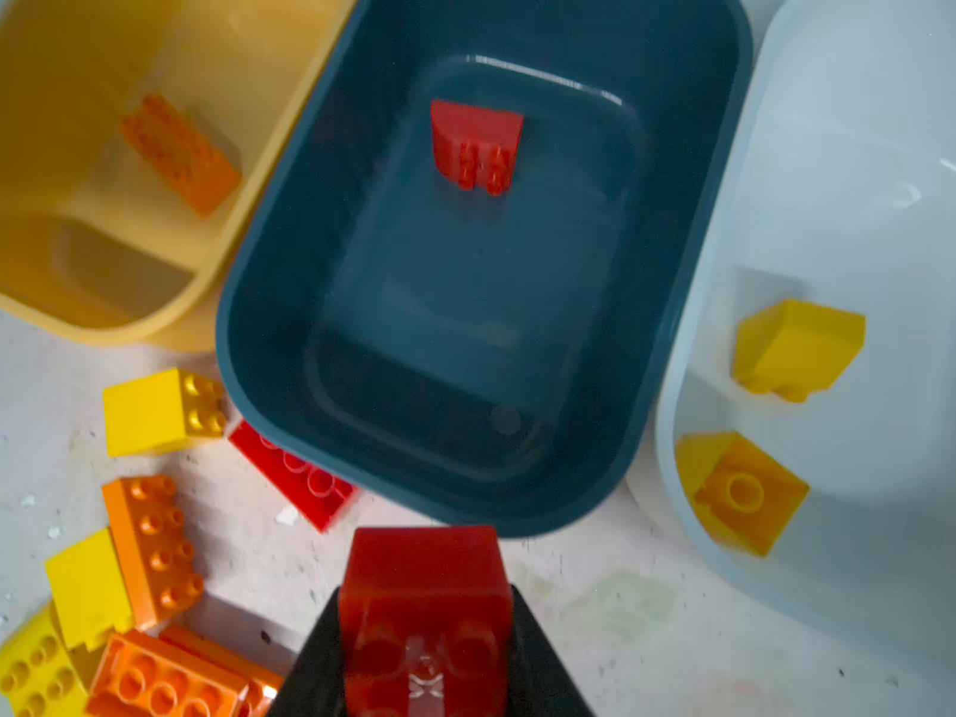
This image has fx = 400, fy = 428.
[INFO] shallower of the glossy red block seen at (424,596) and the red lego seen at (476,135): the glossy red block
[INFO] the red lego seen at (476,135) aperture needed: 4.3 cm
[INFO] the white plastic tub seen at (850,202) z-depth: 21.1 cm
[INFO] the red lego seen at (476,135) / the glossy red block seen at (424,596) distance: 19.7 cm
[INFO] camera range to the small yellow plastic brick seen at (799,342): 17.4 cm
